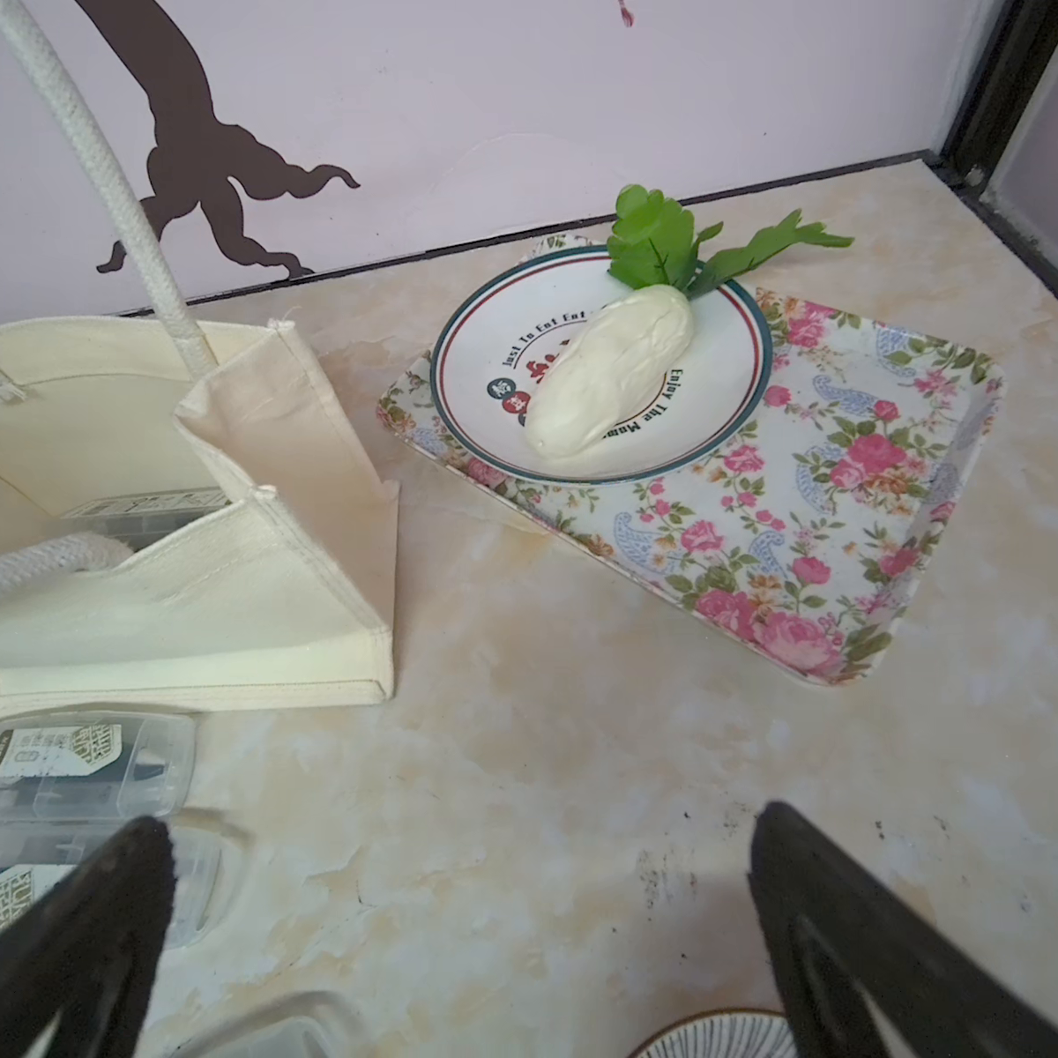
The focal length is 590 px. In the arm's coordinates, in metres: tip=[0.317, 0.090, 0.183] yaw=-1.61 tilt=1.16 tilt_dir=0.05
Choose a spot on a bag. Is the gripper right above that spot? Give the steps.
Bag: pixel (95, 595)
Spot straight below the gripper: (557, 954)
Offset right in the picture ≈ -0.143 m
Offset up in the picture ≈ 0.087 m
Picture right, in the arm's axes = (cos(yaw), sin(yaw)) = (cos(-1.61), sin(-1.61)) = (-0.039, -0.999)
Picture up, in the arm's axes = (-sin(yaw), cos(yaw)) = (0.999, -0.039)
Move = offset right · picture right + offset up · picture up = -0.143 · (-0.039, -0.999) + 0.087 · (0.999, -0.039) = (0.092, 0.139) m
Goal = tip + move = (0.317, 0.090) + (0.092, 0.139) = (0.409, 0.229) m
Length of the move = √(0.092² + 0.139²) = 0.167 m
Lined up (within 0.02 m)? 0.167 ≥ 0.02, so no
